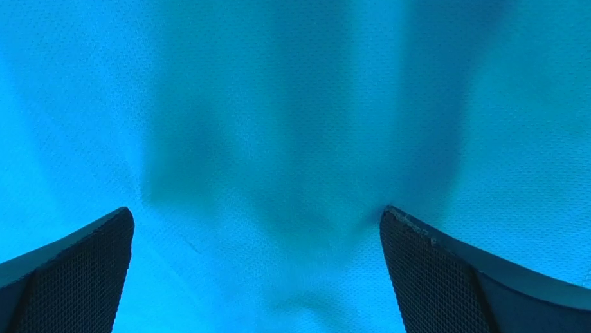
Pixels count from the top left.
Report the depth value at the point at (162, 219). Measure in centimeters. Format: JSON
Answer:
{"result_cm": 16}
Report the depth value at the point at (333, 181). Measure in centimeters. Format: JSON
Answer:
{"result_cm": 15}
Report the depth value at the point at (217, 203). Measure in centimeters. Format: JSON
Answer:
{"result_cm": 15}
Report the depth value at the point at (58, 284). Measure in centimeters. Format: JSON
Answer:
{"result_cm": 9}
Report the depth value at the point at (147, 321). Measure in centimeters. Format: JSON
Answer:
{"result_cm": 19}
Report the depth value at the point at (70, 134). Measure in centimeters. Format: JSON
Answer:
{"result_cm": 14}
